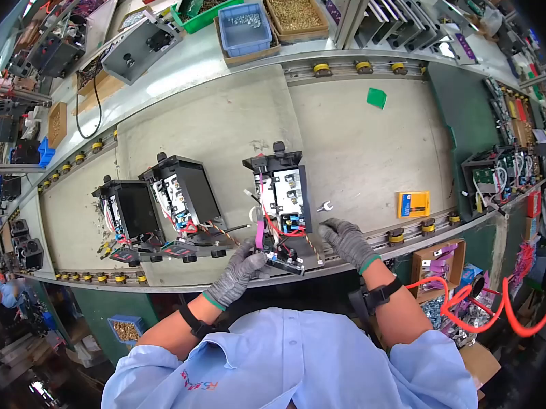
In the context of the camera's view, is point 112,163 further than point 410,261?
Yes

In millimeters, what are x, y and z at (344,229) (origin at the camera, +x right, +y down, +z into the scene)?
(153, 54, 430)

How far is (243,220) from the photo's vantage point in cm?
55.7

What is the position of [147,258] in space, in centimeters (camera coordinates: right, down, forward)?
(-43.5, 19.0, 61.6)

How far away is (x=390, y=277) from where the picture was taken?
339 mm

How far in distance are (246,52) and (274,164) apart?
35.9 centimetres

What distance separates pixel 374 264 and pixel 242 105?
1.669 feet

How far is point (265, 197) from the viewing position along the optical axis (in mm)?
408

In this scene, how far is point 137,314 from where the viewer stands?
2.011 feet

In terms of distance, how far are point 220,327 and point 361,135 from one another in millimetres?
660

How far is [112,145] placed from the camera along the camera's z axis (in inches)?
24.92

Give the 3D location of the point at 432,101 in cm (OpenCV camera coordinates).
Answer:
(60.5, -38.3, 54.0)

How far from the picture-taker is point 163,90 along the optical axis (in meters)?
0.533

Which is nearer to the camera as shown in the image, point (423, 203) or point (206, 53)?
point (206, 53)

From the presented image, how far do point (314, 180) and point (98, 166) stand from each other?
33.77 inches

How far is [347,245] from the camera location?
0.400 m

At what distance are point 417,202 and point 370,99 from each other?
37.1 centimetres

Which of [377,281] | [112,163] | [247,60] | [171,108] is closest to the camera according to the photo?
[377,281]

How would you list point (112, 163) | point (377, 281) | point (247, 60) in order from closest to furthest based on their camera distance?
point (377, 281) < point (247, 60) < point (112, 163)

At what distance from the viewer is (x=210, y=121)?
0.540 m

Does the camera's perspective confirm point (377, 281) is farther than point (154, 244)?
No

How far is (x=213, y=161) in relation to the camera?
0.552m

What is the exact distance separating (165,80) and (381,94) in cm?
71.0
